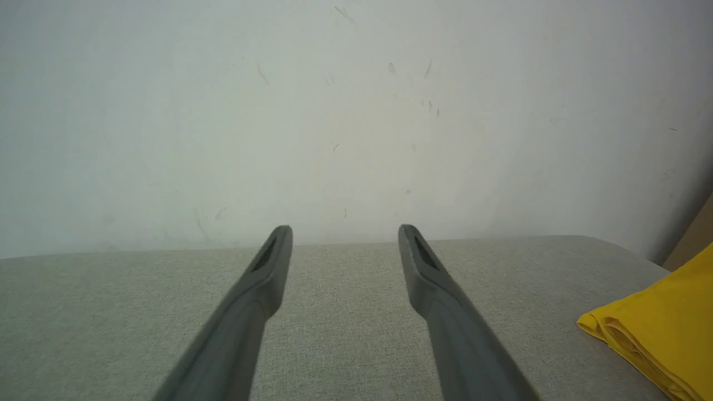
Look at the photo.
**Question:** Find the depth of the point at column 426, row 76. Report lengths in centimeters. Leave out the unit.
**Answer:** 45.3

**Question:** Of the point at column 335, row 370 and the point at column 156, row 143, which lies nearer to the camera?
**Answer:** point at column 335, row 370

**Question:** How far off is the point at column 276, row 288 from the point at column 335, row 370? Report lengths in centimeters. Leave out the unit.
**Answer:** 17.4

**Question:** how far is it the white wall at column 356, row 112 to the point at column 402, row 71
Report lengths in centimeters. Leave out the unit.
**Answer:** 9.8

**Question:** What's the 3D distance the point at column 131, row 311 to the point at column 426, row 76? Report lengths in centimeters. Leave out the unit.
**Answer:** 49.5

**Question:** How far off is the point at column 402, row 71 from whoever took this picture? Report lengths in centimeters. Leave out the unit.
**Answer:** 44.3

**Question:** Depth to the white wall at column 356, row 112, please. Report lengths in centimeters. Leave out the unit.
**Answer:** 45.8

